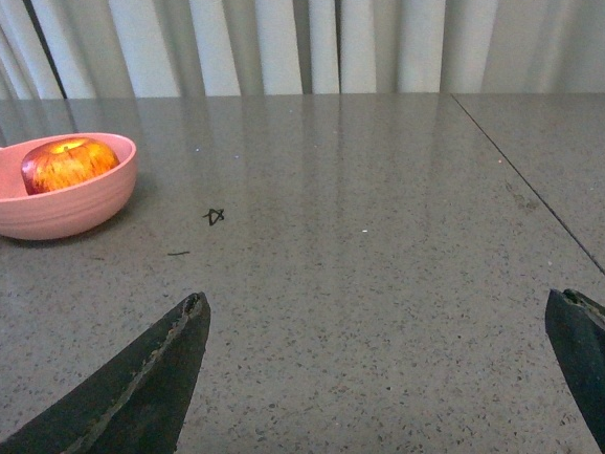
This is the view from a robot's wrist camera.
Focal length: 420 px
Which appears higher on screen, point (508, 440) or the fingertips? The fingertips.
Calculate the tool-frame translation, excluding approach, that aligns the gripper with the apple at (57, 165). 22.8 centimeters left, 6.7 centimeters down.
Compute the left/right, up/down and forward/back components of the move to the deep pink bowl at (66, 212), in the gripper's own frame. 20.6 centimeters left, 8.8 centimeters down, 18.8 centimeters forward.
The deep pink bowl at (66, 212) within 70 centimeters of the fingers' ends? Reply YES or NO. YES.
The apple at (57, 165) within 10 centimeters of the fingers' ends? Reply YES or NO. NO.
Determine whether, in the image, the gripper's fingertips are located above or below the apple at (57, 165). Below.
